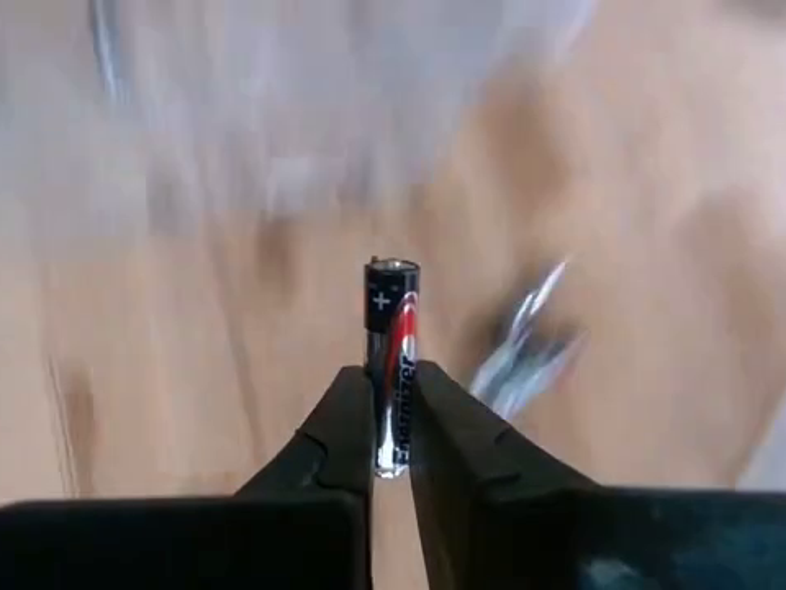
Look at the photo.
The object referred to as the small battery is roughly 3.9 centimetres long.
The camera sees the small battery at a depth of 9.4 centimetres.
